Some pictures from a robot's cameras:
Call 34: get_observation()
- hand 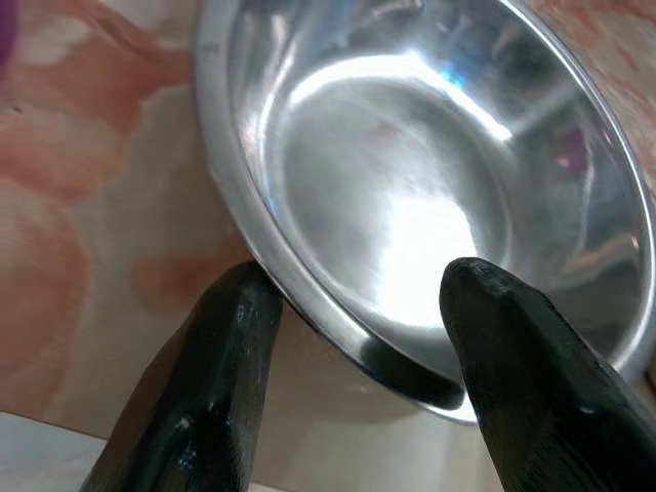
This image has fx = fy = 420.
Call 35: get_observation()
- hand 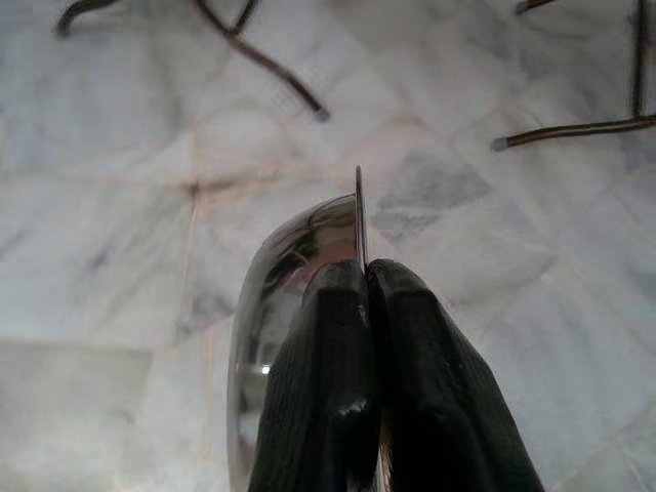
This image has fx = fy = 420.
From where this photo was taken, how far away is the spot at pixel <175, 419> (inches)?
roughly 26.3 in
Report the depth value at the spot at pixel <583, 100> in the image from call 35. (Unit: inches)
roughly 37.0 in
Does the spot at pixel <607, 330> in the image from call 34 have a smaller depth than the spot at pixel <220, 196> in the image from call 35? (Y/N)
Y
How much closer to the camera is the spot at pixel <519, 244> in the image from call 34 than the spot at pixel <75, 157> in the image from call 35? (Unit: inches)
26.3 in
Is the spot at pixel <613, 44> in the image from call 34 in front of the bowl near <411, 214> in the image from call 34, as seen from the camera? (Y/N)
N
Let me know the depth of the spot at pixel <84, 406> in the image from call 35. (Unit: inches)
roughly 26.4 in
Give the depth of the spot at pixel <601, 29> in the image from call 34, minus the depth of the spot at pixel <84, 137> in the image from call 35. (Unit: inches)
-20.0 in
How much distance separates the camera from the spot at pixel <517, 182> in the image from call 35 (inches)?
roughly 34.1 in
